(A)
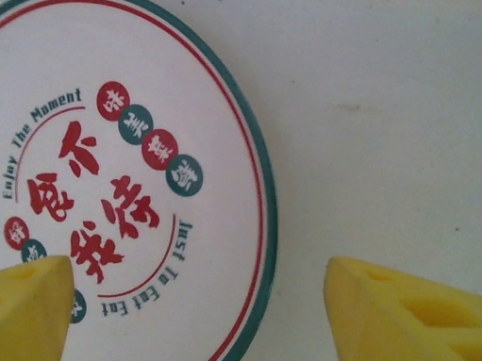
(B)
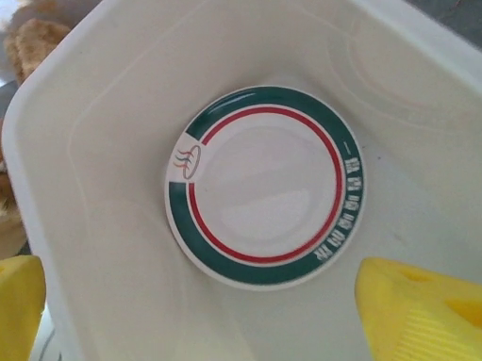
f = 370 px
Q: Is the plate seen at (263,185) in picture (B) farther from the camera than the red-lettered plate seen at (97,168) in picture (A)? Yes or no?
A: yes
